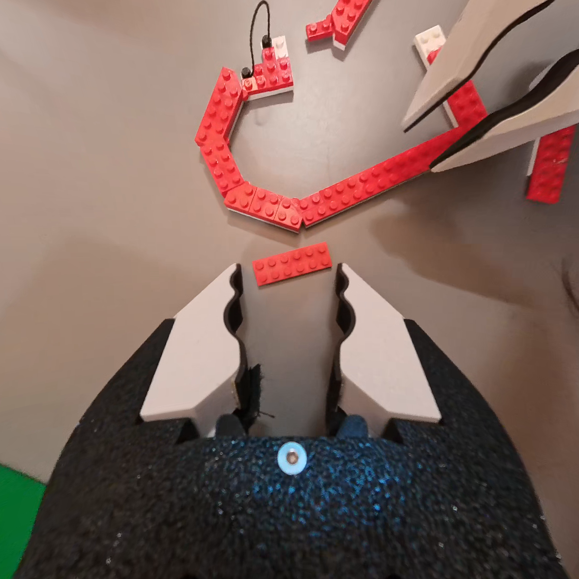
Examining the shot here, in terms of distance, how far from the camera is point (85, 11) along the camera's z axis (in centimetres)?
16.4

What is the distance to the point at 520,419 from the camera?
148mm

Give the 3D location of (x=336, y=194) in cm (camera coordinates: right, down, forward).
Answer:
(2.9, -5.8, 14.9)

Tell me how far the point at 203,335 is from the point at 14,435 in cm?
18.1

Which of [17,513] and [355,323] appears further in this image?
[17,513]

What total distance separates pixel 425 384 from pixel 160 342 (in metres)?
0.083

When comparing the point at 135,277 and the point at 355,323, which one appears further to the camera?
the point at 135,277

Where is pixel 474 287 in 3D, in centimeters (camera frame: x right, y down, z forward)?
(11.6, -0.1, 15.2)

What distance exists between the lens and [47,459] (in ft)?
0.508

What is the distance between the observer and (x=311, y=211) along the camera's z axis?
0.149 m

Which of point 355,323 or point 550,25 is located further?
point 550,25

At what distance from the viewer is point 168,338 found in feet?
0.271

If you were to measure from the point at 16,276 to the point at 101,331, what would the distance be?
0.068m

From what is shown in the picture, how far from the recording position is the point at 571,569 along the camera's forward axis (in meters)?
0.144

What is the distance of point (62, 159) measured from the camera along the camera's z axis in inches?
6.35

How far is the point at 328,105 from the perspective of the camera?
15.8 centimetres

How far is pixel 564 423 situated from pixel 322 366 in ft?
0.492

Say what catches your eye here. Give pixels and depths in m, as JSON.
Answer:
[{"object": "white brick", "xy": [429, 40], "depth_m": 0.153}, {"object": "red plate", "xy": [549, 166], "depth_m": 0.146}]
